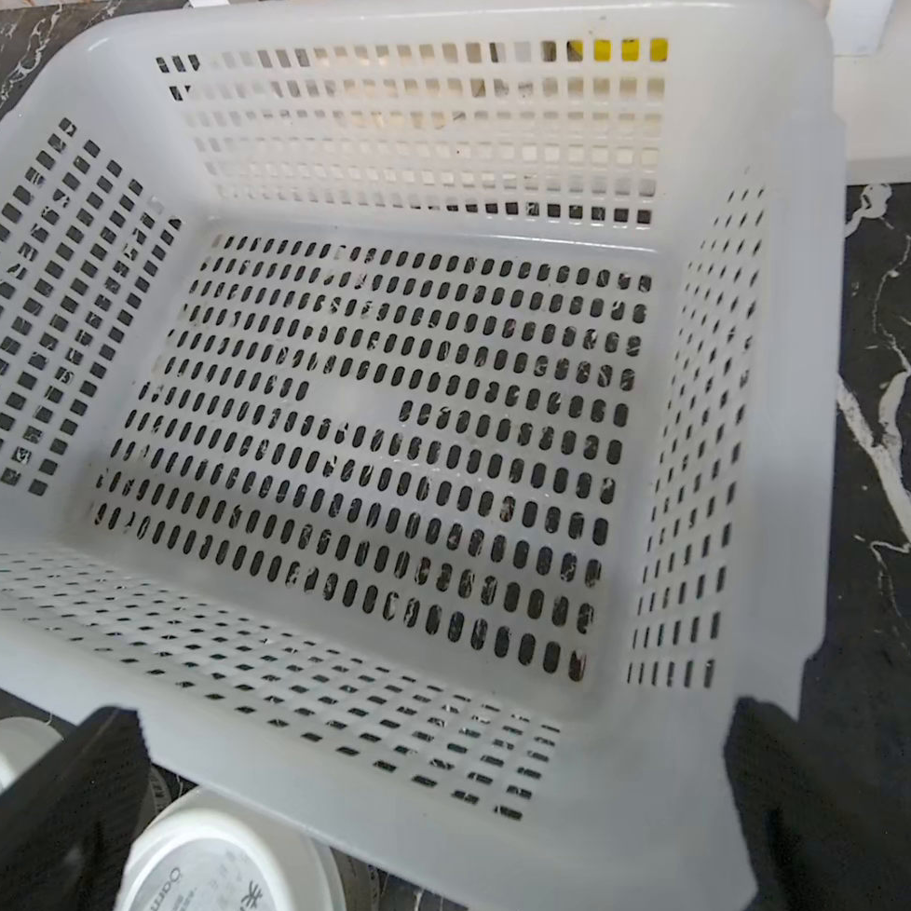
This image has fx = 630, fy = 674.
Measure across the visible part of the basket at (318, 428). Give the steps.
True span: about 28.0 cm
Edge pixels: (280, 816), (319, 3)
Span in the image = sqrt((319 - 280)^2 + (816 - 3)^2) = 814 px
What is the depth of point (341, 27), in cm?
27.4
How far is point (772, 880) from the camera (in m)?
0.083
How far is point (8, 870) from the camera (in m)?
0.067
